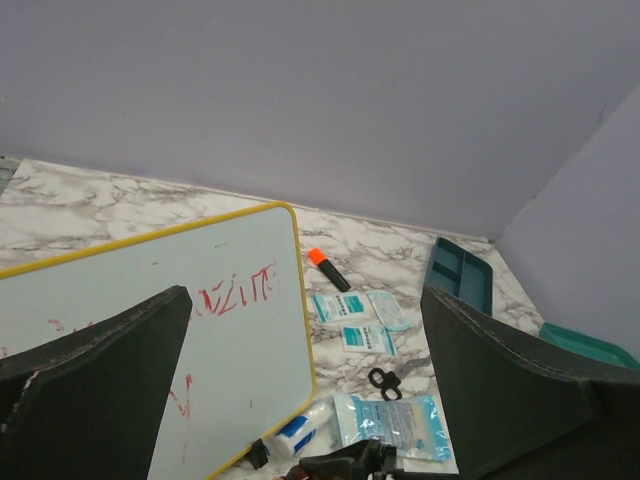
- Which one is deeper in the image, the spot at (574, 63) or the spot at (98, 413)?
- The spot at (574, 63), I'd say.
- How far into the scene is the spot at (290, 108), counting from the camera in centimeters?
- 72.3 centimeters or so.
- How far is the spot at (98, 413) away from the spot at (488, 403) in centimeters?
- 9.0 centimeters
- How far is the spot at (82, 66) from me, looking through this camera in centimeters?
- 60.4 centimeters.
